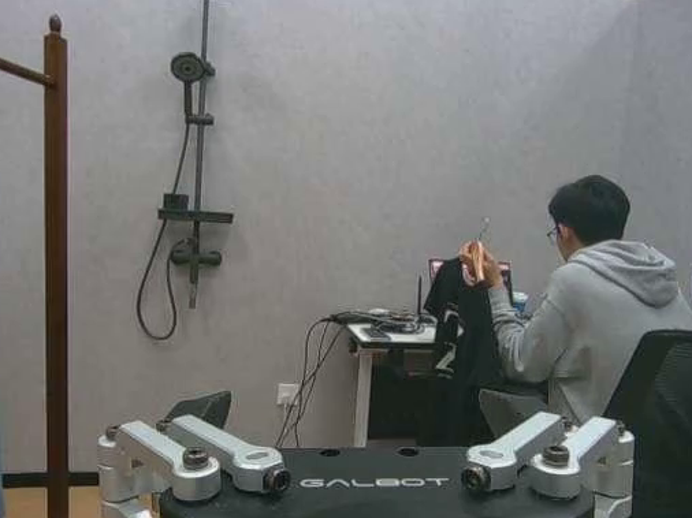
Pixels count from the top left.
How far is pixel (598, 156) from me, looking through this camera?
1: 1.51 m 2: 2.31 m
2
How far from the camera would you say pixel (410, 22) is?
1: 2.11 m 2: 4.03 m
1
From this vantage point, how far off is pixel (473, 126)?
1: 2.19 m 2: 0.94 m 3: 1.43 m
1
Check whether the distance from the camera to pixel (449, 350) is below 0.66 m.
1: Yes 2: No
2
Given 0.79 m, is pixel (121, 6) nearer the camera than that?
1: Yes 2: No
2
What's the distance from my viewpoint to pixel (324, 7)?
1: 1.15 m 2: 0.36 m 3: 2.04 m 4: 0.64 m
3
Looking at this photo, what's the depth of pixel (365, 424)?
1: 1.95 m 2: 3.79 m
1
